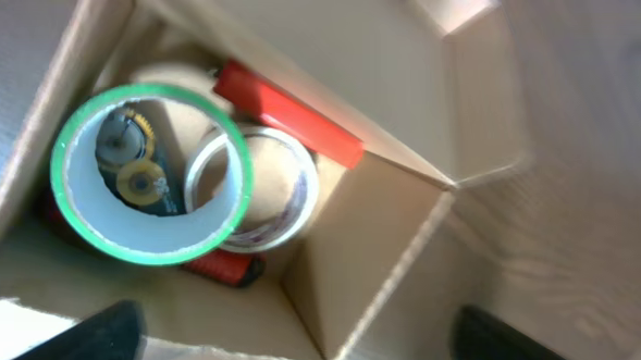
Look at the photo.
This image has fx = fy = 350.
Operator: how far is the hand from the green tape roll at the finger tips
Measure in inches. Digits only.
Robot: 5
